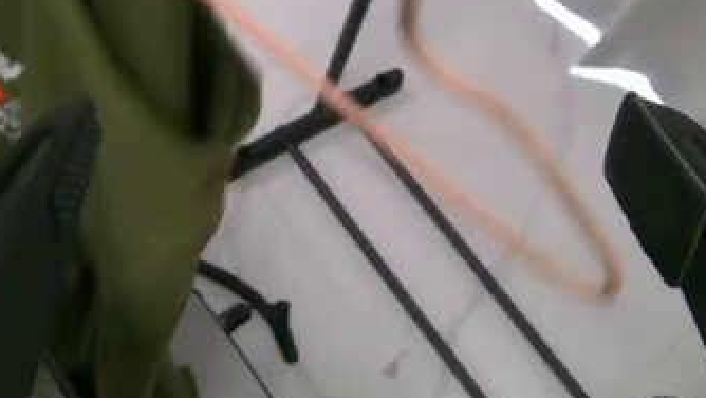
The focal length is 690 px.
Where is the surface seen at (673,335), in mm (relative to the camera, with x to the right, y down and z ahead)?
(549, 231, 1250)

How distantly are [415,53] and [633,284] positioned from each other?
1.905 feet

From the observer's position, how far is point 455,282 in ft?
3.867

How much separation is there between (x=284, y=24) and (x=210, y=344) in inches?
29.06

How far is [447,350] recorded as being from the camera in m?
1.121

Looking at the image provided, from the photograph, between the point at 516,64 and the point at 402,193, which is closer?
the point at 402,193

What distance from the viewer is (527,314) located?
1194 mm

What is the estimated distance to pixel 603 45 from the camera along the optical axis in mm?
1397

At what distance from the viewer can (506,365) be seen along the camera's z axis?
114.1cm

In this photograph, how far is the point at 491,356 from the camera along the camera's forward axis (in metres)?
1.140

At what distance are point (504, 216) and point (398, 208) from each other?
19.9cm

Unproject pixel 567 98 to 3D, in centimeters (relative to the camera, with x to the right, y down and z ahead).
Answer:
(43.1, -20.6, 141.3)

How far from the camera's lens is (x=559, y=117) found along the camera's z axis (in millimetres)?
1387

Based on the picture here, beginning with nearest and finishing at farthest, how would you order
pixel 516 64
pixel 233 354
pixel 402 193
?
1. pixel 233 354
2. pixel 402 193
3. pixel 516 64

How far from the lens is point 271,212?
1.143 meters

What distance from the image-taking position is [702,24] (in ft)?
4.179

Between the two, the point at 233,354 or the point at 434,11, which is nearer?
the point at 233,354

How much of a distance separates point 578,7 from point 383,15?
42.0 cm

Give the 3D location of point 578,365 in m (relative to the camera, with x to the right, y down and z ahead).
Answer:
(0.364, 0.268, 1.180)

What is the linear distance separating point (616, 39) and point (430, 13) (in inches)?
14.56

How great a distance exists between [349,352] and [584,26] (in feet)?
2.812

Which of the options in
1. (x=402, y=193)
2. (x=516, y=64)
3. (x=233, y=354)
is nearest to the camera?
(x=233, y=354)
